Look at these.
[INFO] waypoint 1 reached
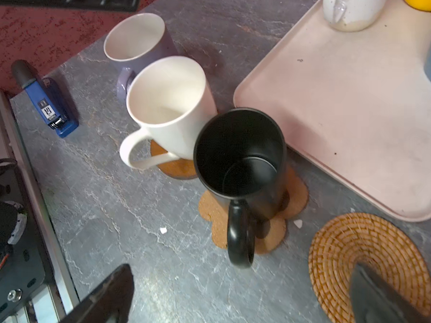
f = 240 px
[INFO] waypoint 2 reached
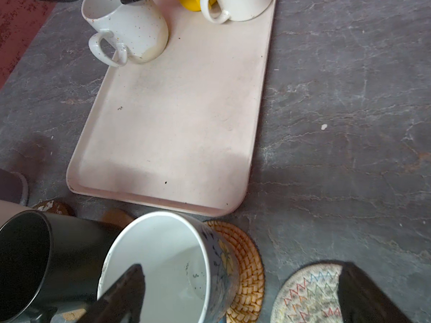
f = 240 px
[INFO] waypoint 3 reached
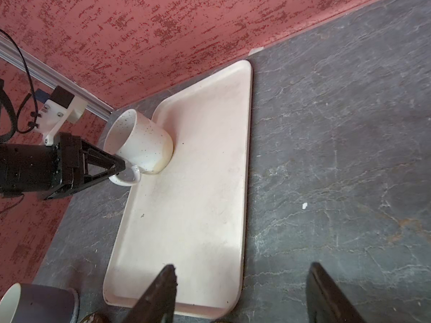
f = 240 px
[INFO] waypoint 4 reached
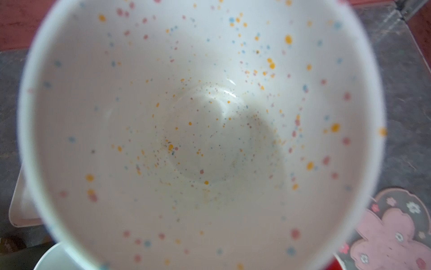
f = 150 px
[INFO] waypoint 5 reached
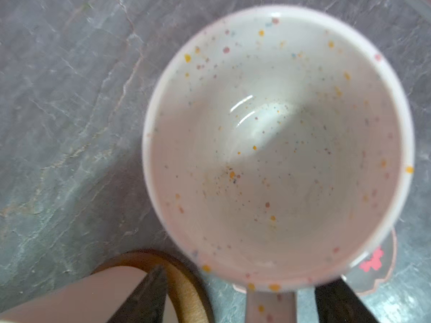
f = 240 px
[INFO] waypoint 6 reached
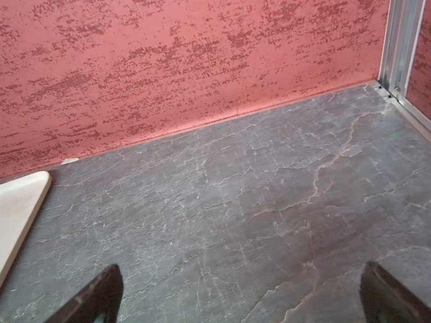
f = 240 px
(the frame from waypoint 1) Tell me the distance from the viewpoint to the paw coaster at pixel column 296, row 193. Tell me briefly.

That's 27.4 cm.

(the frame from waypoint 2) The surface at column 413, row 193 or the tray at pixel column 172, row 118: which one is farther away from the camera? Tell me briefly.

I think the tray at pixel column 172, row 118.

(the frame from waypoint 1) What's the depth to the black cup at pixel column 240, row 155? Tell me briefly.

Maybe 28.1 cm.

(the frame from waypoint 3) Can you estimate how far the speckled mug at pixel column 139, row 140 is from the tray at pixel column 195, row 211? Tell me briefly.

Roughly 14.8 cm in a straight line.

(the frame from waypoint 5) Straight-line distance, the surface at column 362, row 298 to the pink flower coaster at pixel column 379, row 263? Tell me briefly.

My estimate is 2.3 cm.

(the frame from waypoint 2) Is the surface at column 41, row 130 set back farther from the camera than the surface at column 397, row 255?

yes

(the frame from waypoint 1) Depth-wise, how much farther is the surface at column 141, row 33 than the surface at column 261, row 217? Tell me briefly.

It's 11.4 cm deeper.

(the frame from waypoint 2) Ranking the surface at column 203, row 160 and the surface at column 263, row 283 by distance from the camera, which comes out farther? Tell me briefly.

I'd go with the surface at column 203, row 160.

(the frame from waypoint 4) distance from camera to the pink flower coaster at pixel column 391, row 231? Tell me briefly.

The depth is 21.3 cm.

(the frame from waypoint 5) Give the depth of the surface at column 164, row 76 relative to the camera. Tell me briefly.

About 9.2 cm.

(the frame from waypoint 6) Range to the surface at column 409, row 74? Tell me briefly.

The camera is 36.9 cm from the surface at column 409, row 74.

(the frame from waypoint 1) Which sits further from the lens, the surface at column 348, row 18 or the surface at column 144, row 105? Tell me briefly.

The surface at column 348, row 18, I'd say.

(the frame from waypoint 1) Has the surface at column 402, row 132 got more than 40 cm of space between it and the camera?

no

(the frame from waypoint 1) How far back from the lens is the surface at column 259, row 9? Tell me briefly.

The camera is 42.7 cm from the surface at column 259, row 9.

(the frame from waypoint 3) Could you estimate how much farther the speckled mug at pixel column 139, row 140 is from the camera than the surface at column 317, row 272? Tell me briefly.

That's about 33.4 cm.

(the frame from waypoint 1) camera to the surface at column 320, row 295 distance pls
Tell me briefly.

Estimated at 23.2 cm.

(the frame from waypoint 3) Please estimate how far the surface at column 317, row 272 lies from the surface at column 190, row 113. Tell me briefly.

About 44.3 cm.

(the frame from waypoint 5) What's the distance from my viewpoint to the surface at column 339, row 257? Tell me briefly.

The surface at column 339, row 257 sits about 7.4 cm away.

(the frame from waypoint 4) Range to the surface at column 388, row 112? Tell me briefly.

Depth: 26.4 cm.

